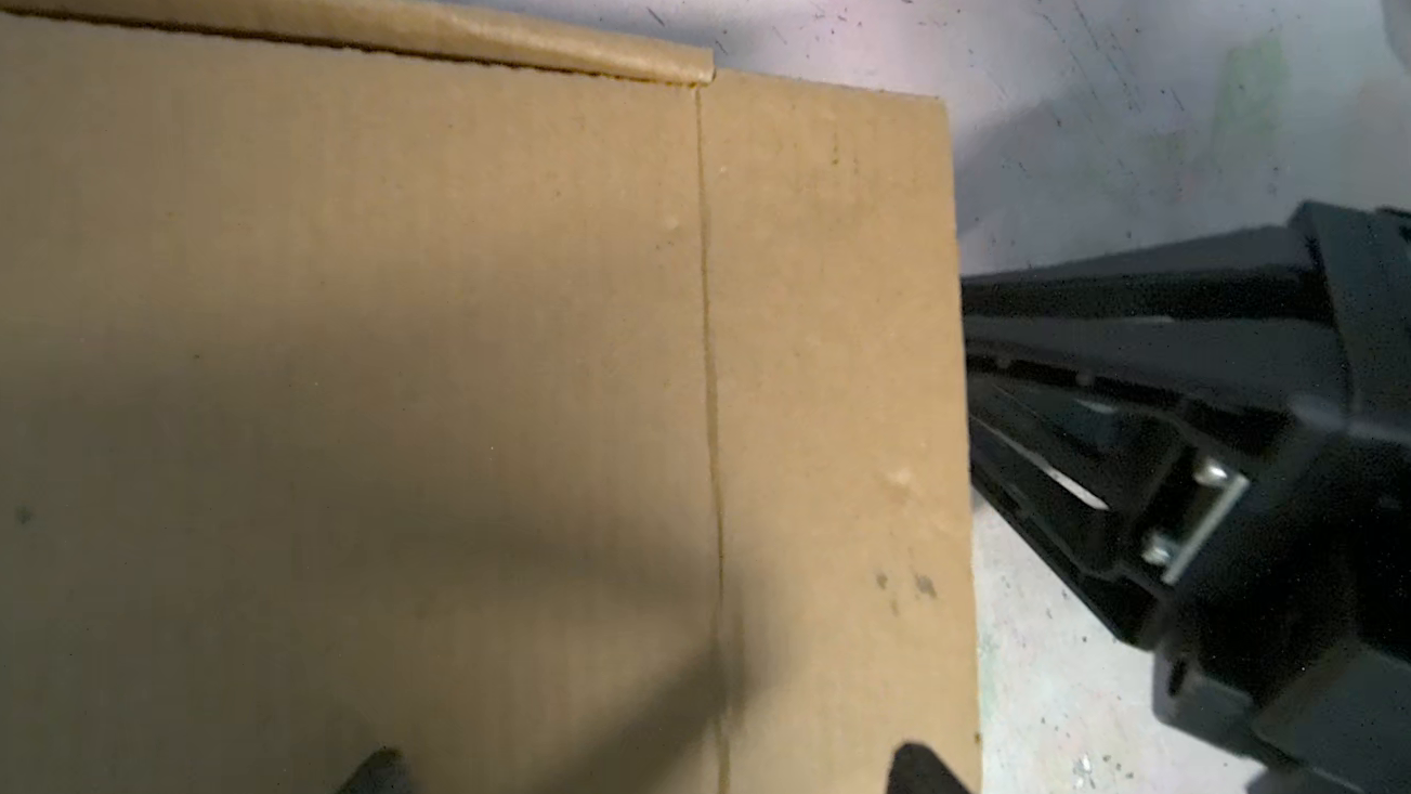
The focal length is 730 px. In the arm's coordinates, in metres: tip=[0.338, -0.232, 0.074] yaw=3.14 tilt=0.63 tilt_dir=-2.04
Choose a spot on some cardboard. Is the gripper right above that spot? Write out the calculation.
Cardboard: at (234, 409)
Where the gripper would land: (618, 755)
Gap right in the image ~ -0.050 m
Gap up in the image ~ 0.045 m
Image right, in the arm's axes = (cos(yaw), sin(yaw)) = (cos(3.14), sin(3.14)) = (-1.000, 0.002)
Image up, in the arm's axes = (-sin(yaw), cos(yaw)) = (-0.002, -1.000)
Move = gap right * image right + gap up * image up = -0.050 * (-1.000, 0.002) + 0.045 * (-0.002, -1.000) = (0.050, -0.045) m
New position = tip + move = (0.338, -0.232) + (0.050, -0.045) = (0.388, -0.277) m
Length of the move = sqrt(0.050**2 + (-0.045)**2) = 0.067 m
Lined up (within 0.02 m)? 0.067 >= 0.02, so no
